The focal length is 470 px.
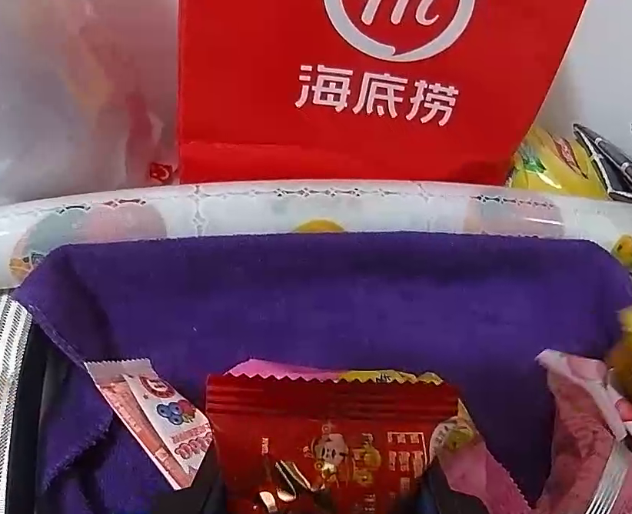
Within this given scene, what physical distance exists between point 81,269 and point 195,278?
5.6cm

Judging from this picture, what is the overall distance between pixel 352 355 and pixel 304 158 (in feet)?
0.416

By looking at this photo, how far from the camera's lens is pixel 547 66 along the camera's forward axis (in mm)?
259

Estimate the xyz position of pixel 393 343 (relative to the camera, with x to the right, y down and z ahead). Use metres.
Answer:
(0.039, 0.043, 0.232)

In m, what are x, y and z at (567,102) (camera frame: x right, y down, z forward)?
(0.258, -0.171, 0.427)

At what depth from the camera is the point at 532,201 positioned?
287 millimetres

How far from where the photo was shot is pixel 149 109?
31.2 centimetres

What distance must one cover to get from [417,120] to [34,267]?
23.0cm

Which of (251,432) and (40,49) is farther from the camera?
(40,49)

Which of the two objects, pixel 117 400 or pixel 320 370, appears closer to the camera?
pixel 117 400

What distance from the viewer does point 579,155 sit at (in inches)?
15.82

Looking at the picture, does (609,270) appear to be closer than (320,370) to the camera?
No

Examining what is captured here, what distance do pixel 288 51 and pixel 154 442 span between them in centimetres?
20.3

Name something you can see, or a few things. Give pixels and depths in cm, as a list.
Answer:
- red packet (314, 502): 8.7 cm
- red paper bag (390, 2): 22.8 cm
- purple towel (329, 302): 24.3 cm

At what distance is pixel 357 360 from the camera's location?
0.725 ft

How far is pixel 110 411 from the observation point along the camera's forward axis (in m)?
0.167

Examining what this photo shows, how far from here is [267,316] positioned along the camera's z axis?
23.1cm

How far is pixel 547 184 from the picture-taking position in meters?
0.340
